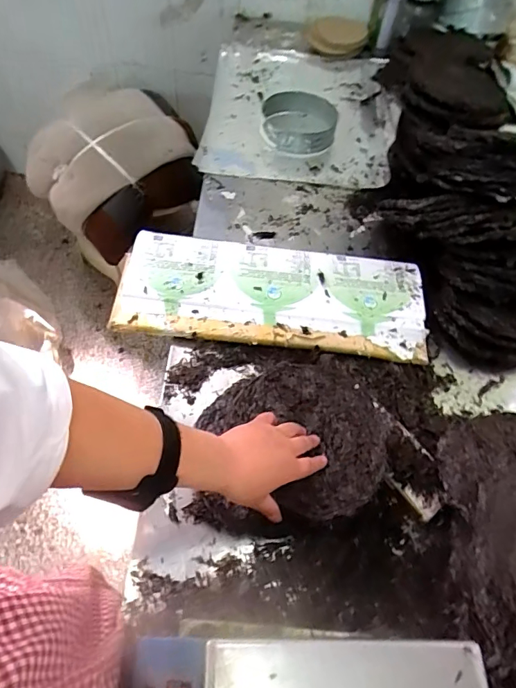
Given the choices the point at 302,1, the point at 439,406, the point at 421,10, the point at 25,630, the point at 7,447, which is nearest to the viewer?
the point at 7,447

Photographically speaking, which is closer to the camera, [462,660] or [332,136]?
[462,660]

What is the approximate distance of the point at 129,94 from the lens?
143.3cm

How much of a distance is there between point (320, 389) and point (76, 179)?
3.317 feet

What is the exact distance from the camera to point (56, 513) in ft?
3.94

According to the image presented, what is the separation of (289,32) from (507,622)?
1.51 meters

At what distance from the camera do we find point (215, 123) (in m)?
1.14

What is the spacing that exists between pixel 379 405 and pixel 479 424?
13.5cm

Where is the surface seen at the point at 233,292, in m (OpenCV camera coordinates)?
(-0.040, -0.085, 0.763)

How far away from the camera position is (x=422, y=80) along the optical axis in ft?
3.00

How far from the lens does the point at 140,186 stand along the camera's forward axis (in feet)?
4.22

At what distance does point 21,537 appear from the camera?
1171mm

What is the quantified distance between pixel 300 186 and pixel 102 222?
57.5 centimetres

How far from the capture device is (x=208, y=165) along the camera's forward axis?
1.00 m

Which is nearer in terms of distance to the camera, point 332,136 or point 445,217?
point 445,217

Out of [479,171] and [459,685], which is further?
[479,171]

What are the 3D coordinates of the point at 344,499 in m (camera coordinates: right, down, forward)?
(0.101, 0.182, 0.538)

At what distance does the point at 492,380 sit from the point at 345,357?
0.24 m

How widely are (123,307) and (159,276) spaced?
7.7cm

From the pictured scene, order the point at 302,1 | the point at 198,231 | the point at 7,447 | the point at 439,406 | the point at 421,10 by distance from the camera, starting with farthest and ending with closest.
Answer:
the point at 302,1
the point at 421,10
the point at 198,231
the point at 439,406
the point at 7,447

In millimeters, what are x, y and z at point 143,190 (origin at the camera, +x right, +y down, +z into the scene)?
(-319, -427, 1299)

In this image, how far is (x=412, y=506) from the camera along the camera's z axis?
0.62 metres

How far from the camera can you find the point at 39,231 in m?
1.87
